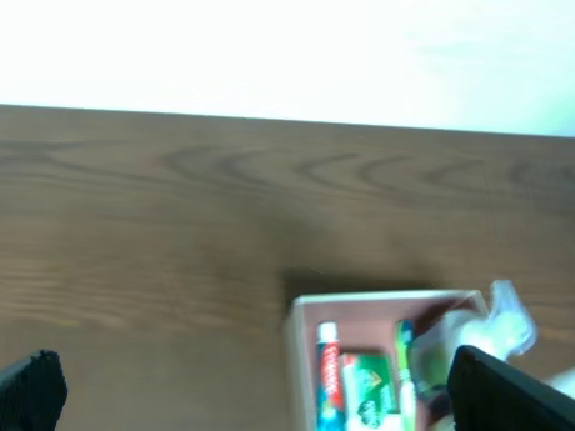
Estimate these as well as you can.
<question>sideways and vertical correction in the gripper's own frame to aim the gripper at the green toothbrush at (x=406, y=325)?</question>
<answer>Go 190 millimetres right and 244 millimetres down.</answer>
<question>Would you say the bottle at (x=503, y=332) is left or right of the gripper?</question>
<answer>Hmm, right.</answer>
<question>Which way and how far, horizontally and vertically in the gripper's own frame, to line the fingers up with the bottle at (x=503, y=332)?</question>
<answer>It's 207 millimetres right and 148 millimetres down in the gripper's frame.</answer>
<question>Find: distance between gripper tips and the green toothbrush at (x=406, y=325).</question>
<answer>Around 436 millimetres, I'd say.</answer>
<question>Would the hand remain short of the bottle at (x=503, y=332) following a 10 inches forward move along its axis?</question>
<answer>no</answer>
